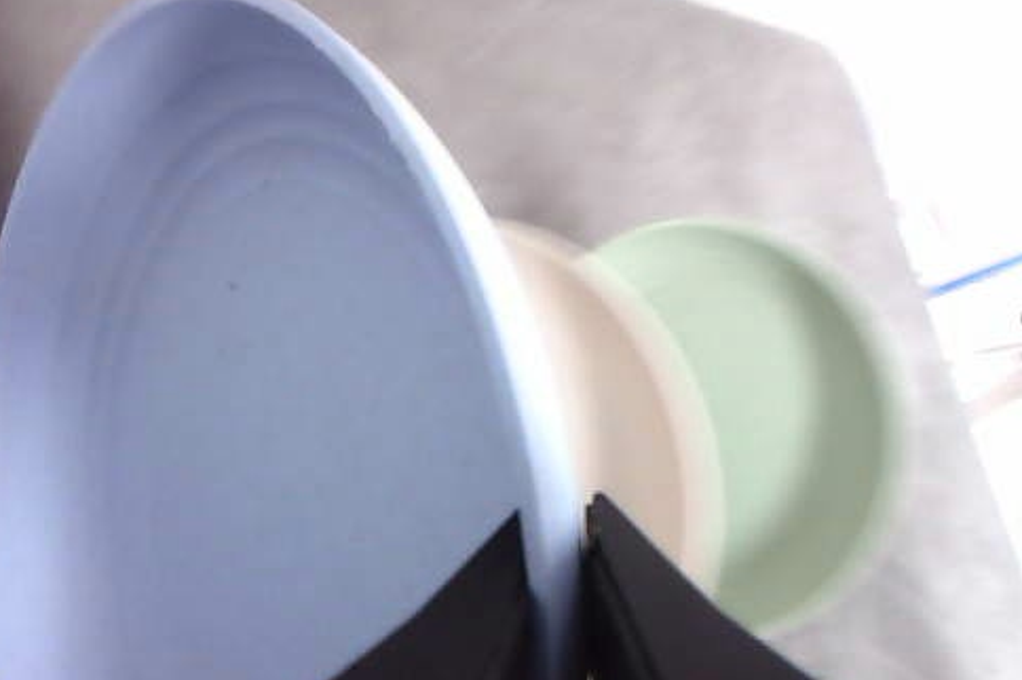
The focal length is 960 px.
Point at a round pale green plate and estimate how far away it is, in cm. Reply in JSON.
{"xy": [769, 330], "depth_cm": 44.5}
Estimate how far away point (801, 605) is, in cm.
42.6
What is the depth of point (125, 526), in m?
0.22
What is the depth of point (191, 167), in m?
0.20
